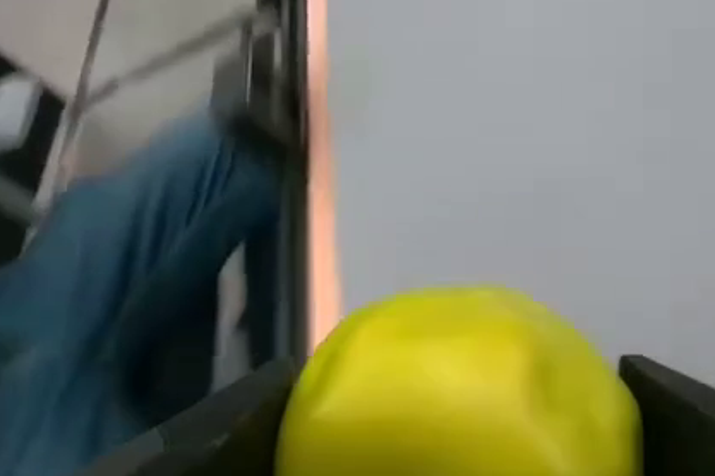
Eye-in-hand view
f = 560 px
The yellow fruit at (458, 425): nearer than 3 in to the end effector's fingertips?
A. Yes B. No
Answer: A
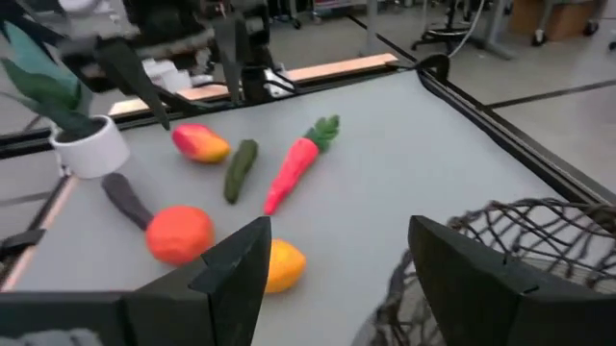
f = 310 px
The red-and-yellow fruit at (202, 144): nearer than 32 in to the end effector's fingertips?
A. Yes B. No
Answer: A
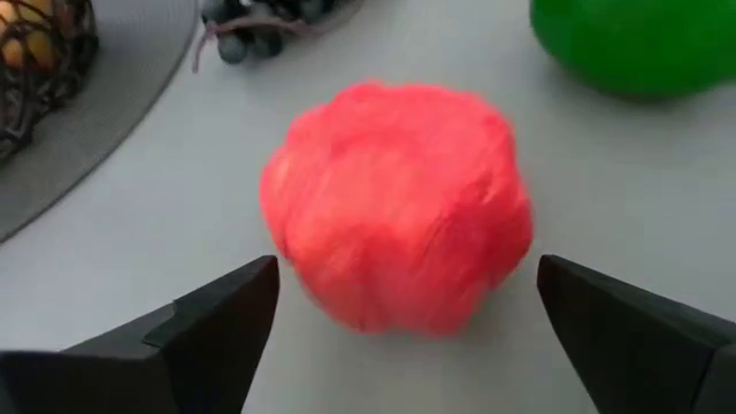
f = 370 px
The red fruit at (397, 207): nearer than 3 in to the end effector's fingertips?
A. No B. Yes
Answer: B
